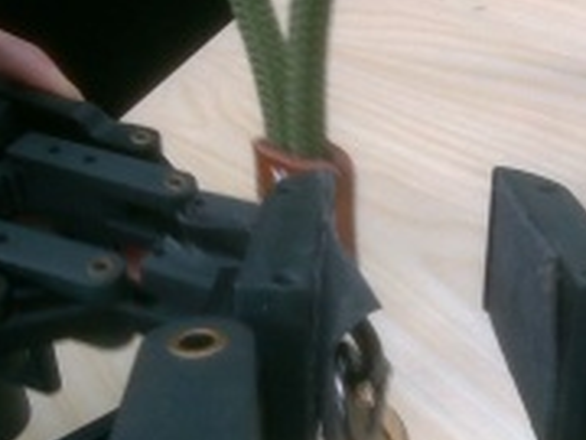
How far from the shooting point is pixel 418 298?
30.5 centimetres

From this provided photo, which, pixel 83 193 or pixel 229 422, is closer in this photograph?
pixel 229 422

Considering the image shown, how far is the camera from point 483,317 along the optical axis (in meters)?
0.28

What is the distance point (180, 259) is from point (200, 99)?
1.127 ft

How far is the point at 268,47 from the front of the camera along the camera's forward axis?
137 millimetres

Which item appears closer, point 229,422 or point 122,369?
point 229,422

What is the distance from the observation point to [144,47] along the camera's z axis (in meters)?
0.67

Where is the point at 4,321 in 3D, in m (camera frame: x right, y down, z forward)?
(-0.058, 0.020, 0.151)

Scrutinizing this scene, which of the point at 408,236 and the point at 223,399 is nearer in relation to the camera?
the point at 223,399

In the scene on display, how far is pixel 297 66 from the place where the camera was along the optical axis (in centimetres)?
13.0

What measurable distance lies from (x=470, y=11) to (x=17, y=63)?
0.28 m

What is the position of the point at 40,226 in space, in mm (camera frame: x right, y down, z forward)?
(-66, 1, 192)

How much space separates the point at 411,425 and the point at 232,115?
24.7 cm

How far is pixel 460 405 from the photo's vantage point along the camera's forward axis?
0.878 feet

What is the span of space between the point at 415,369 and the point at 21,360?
0.554 feet

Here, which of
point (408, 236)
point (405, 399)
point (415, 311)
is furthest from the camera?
point (408, 236)

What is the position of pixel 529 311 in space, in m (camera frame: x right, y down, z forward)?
(0.029, 0.011, 0.084)

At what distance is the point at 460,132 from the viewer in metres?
0.35

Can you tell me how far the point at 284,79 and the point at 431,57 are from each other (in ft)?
0.94

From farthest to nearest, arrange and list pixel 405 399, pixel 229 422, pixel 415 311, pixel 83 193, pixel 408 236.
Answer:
pixel 408 236, pixel 415 311, pixel 405 399, pixel 83 193, pixel 229 422

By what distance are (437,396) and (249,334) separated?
0.731 feet

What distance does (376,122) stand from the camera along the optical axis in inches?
15.26

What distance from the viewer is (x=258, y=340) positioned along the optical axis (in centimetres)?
7.1
